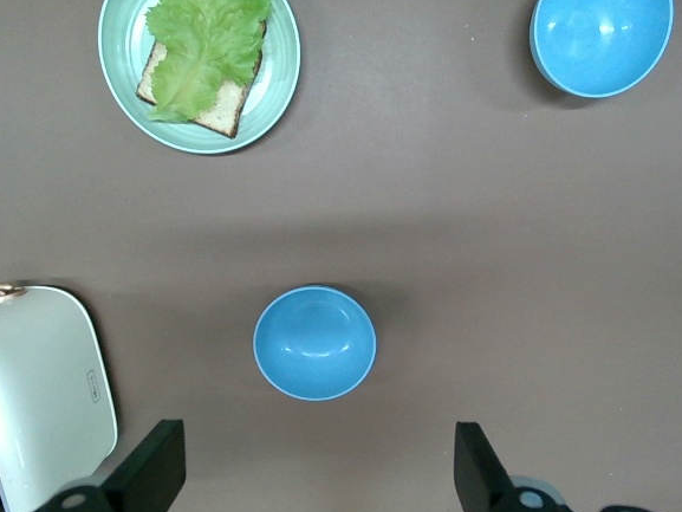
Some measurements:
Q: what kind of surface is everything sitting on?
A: it's all on a plain, smooth grey-brown surface.
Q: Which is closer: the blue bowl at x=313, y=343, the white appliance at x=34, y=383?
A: The white appliance is closest.
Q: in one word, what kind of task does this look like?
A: cooking
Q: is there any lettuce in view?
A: yes, there is
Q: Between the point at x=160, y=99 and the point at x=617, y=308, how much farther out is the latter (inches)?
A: It's 3.3 in deeper.
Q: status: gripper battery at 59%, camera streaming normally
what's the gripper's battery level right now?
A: the gripper battery is at 59%.
